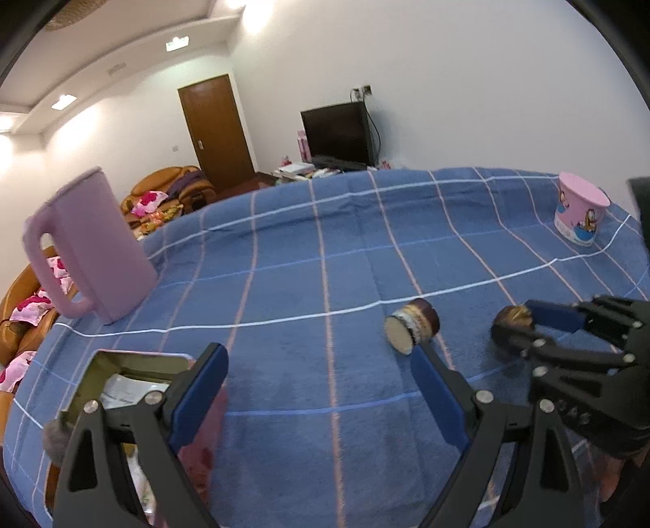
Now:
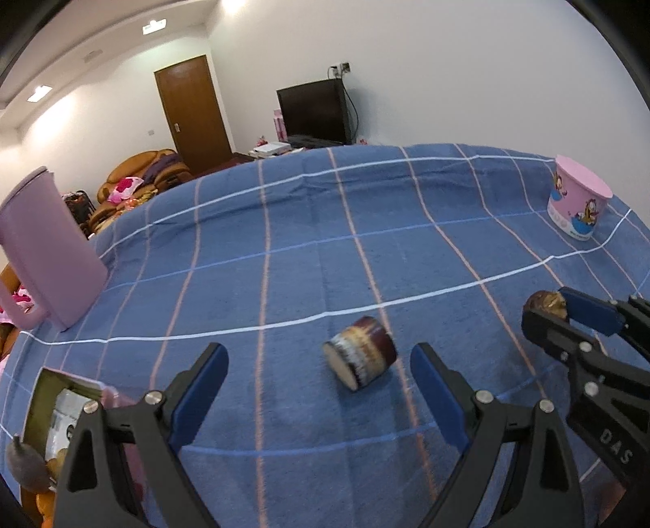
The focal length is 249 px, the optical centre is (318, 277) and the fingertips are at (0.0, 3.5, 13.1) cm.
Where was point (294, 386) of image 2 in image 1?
[360, 355]
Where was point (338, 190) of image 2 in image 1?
[379, 207]
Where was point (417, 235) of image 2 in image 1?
[445, 244]
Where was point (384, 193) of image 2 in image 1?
[417, 210]
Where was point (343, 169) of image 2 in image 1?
[383, 189]
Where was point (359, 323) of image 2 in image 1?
[412, 303]
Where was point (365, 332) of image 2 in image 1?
[417, 307]
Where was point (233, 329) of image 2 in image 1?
[302, 316]
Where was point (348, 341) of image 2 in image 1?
[406, 313]
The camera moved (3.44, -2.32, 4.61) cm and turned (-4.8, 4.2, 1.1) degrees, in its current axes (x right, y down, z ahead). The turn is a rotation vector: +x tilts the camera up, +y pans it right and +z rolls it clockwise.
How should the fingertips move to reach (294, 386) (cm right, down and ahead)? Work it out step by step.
In image 1: (360, 355)
Lens distortion: small
With the camera's turn undone = (360, 355) rotated by (4.8, -4.2, -1.1) degrees = (342, 331)
Shift in y = 331 − 386 = -55 px
Pixels from centre = 331 − 277 = 54 px
Depth = (focal length × move down − pixels from centre × move ahead) / shift = (249 × (-2.32) − 54 × 4.61) / (-55) = (-577.68 − 248.94) / (-55) = -826.62 / (-55) = 15.0 cm
Right of the camera ≈ -1.5 cm
Down from the camera ≈ 7.0 cm
Offset = (right, down, depth) − fingertips = (-1.5, 7.0, 15.0) − (0.0, 3.5, 13.1) = (-1.5, 3.5, 1.9) cm
Would closing now pinch that exact spot? no
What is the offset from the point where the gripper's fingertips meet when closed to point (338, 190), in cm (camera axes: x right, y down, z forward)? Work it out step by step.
In image 1: (379, 207)
Lens distortion: too large to triangulate
Estimated depth ≈ 26.7 cm
Right of the camera ≈ 2.3 cm
Down from the camera ≈ -9.8 cm
Offset = (right, down, depth) − fingertips = (2.3, -9.8, 26.7) − (0.0, 3.5, 13.1) = (2.3, -13.3, 13.6) cm
Would closing now pinch that exact spot? no
